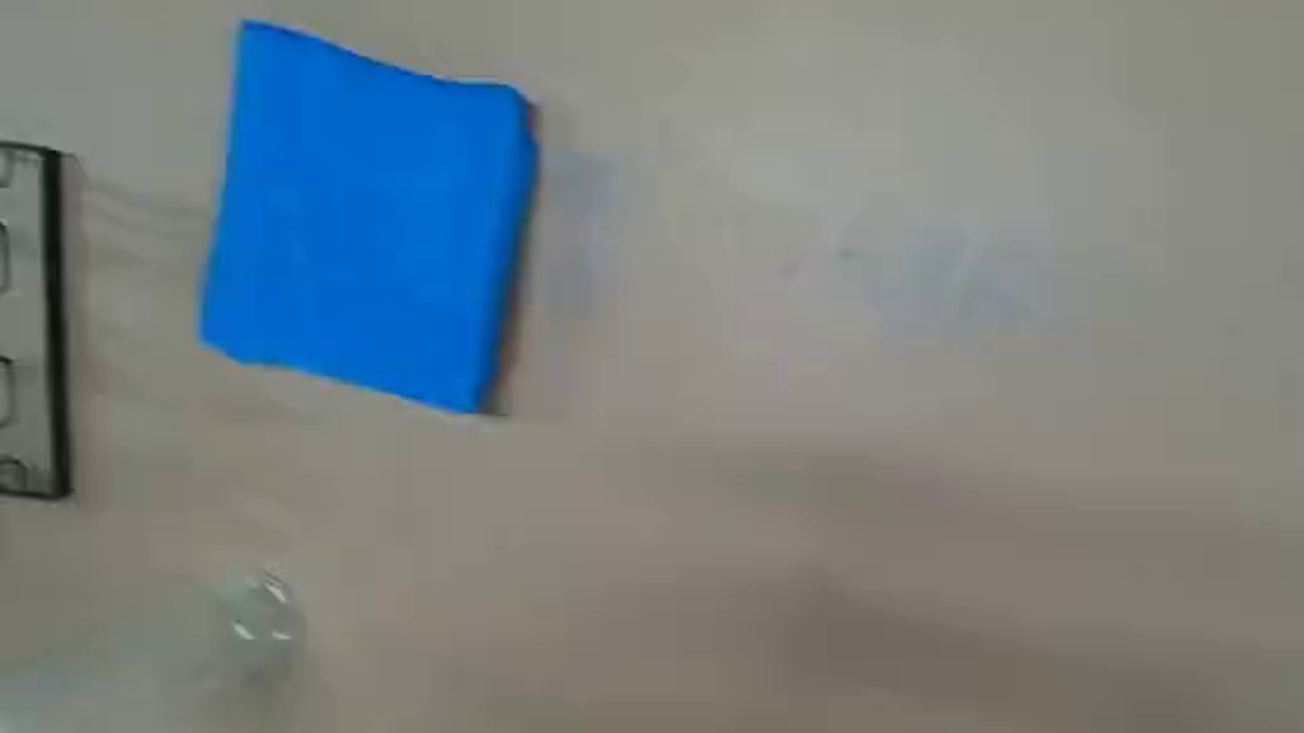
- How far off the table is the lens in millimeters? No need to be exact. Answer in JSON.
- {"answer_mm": 520}
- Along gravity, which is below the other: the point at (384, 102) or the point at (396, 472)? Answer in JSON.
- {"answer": "point at (396, 472)"}
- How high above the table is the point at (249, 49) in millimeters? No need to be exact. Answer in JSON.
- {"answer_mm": 36}
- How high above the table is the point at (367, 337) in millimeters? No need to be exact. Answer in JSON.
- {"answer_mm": 36}
